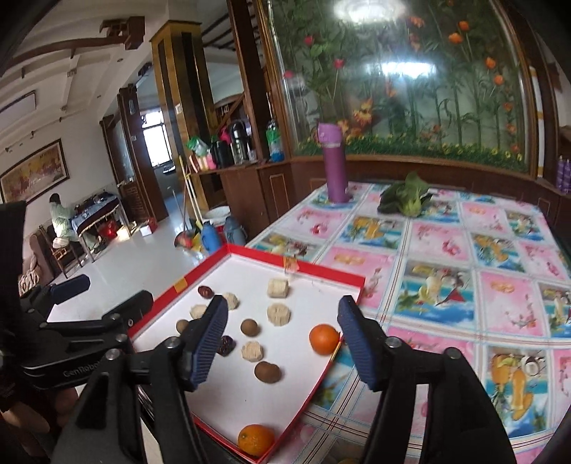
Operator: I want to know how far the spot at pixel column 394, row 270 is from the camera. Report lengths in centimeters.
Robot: The depth is 32.0cm.
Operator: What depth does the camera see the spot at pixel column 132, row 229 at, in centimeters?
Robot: Its depth is about 322.1cm.
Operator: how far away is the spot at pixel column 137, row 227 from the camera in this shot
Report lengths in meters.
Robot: 3.305m or so.
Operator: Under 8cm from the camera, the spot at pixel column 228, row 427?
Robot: No.
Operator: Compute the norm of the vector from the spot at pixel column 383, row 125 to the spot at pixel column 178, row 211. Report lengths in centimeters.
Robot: Close to 343.5cm.
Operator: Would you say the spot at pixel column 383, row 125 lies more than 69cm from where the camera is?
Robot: Yes.
